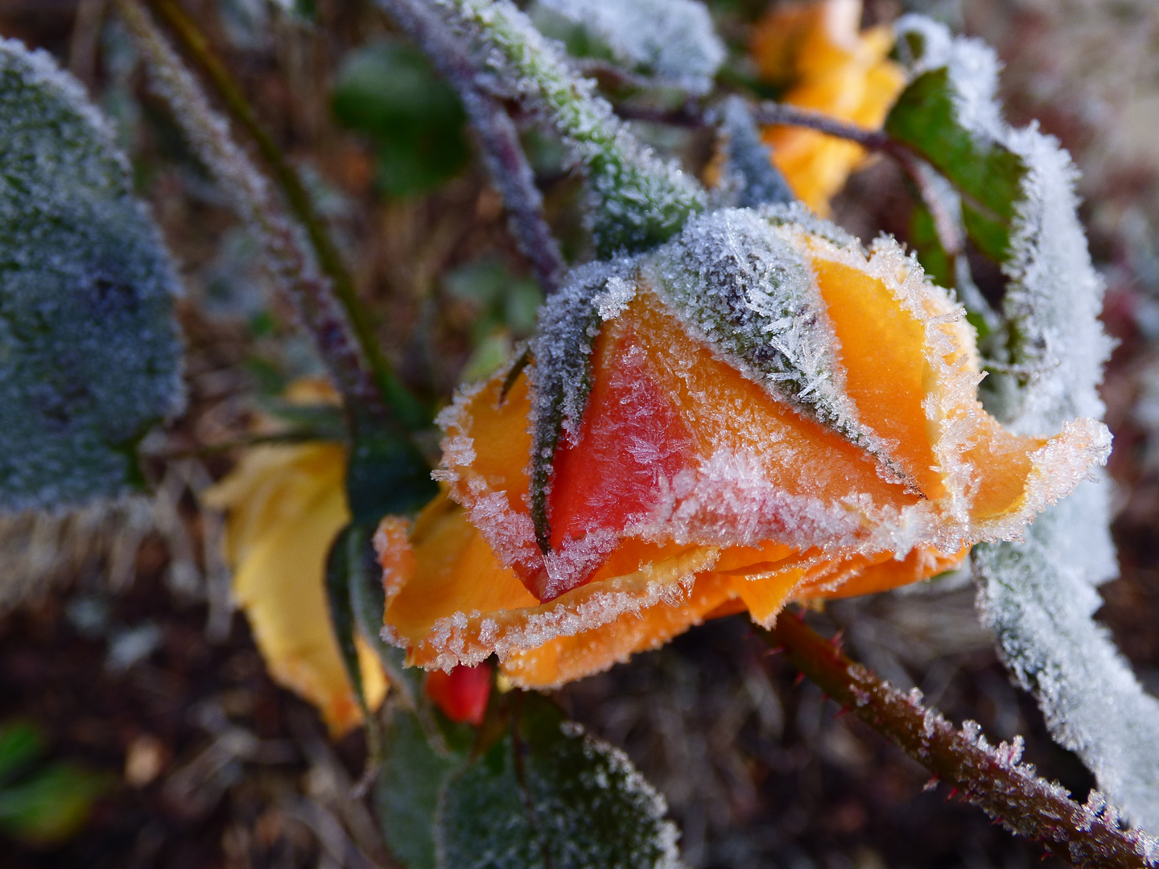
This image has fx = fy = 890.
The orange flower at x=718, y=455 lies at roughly 7.4 cm from the camera.
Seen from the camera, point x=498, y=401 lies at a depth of 8.8 cm.
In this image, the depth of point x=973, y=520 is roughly 7.7 cm.
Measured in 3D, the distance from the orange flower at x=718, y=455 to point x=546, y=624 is 2.0 cm.
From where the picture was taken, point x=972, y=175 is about 10.6 cm away.
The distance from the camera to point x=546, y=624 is 7.3 cm.
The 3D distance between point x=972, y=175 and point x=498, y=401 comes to 6.4 cm.
